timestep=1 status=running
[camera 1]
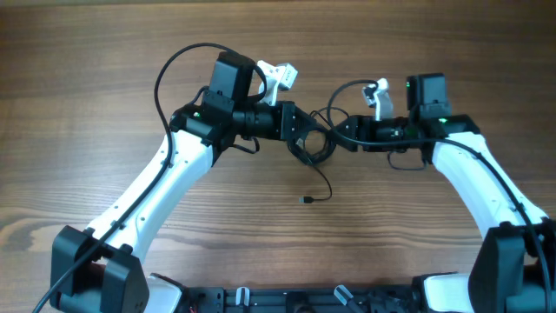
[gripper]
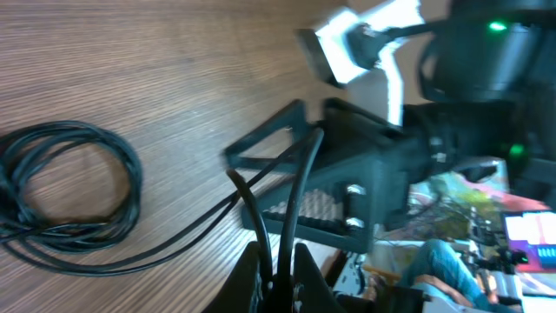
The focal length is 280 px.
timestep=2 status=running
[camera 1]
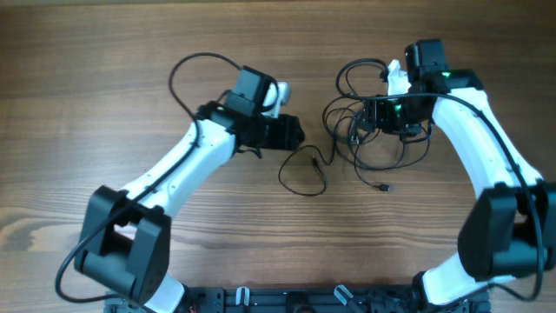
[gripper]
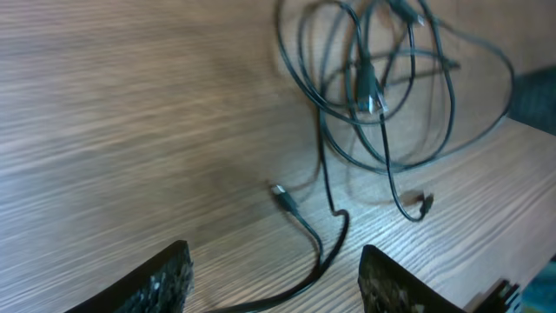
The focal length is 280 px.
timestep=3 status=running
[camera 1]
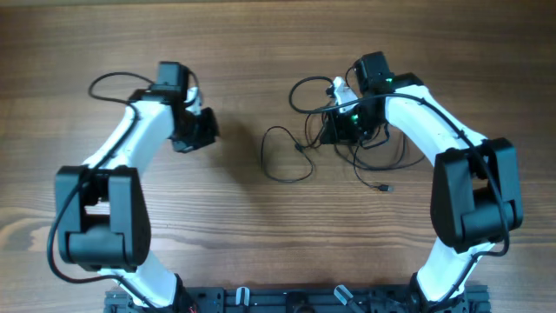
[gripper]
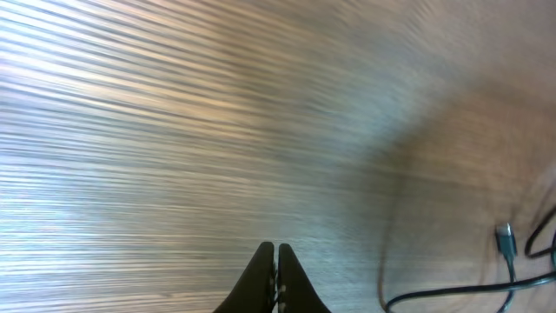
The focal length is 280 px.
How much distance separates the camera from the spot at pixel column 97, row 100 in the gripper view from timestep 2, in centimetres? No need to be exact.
15 centimetres
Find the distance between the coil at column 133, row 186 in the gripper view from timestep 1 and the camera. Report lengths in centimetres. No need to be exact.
26 centimetres
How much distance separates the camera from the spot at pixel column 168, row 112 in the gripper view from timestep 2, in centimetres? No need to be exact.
17 centimetres
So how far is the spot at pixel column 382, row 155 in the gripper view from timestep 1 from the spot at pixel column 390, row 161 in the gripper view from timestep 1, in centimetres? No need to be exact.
1 centimetre
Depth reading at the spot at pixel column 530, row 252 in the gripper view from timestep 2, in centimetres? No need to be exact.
46 centimetres
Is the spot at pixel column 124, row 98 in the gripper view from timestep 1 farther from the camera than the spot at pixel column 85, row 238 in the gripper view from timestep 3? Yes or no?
Yes
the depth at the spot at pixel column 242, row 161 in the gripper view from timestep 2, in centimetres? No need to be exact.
20 centimetres
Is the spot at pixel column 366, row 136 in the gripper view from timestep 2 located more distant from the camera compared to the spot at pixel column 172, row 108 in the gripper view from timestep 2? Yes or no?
Yes
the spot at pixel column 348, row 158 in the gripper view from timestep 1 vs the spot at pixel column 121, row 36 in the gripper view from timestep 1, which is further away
The spot at pixel column 121, row 36 in the gripper view from timestep 1
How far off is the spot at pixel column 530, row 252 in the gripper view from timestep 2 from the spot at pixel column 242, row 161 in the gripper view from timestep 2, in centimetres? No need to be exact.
54 centimetres
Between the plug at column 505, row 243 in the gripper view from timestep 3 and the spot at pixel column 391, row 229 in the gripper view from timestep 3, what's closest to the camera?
The spot at pixel column 391, row 229 in the gripper view from timestep 3
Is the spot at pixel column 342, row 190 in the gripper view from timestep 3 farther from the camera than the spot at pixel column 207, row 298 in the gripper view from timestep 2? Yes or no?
No
